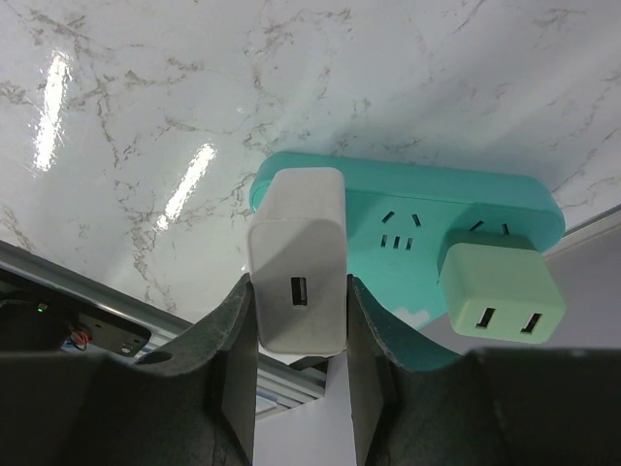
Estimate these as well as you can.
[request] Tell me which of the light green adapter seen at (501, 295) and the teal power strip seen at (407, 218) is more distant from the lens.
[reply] teal power strip
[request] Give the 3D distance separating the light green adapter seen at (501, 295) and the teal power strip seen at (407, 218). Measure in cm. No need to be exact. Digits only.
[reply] 5
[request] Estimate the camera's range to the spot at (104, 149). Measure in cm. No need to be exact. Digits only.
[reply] 22
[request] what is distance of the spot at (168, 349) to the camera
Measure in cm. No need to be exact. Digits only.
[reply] 8
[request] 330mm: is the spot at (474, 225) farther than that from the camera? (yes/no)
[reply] No
